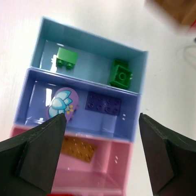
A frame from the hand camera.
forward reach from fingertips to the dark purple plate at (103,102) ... 10.4cm
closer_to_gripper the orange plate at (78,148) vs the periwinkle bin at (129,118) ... the periwinkle bin
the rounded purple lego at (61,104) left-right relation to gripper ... left
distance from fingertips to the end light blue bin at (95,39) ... 14.9cm
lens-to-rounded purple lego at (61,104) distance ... 25.1cm
